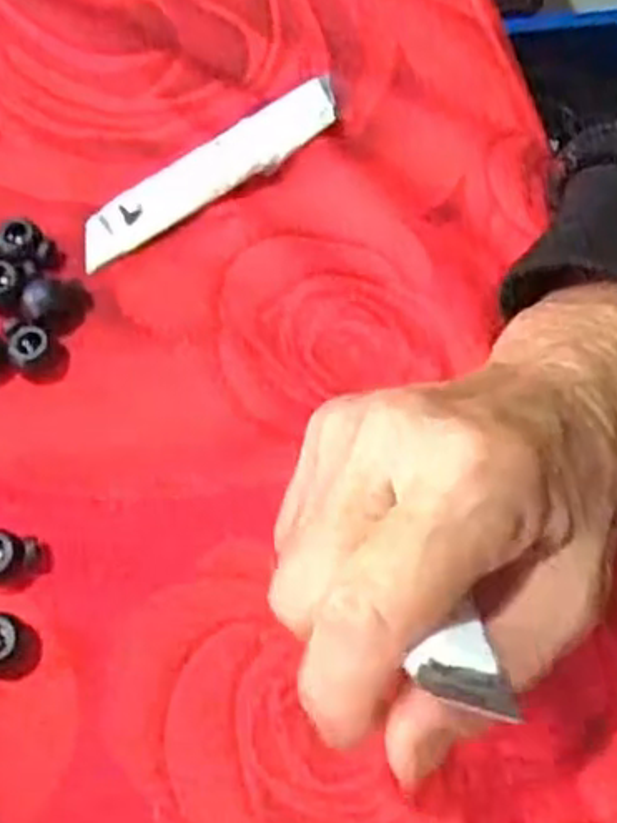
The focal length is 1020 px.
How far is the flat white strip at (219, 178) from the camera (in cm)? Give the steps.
Edge pixels: (83, 249), (335, 98)
Physical span ≈ 10.0 cm
Span in pixels = sqrt((335 - 83)^2 + (249 - 98)^2) = 294 px
Depth = focal length * physical span / span in pixels = 1020 * 10.0 / 294 = 34.7 cm
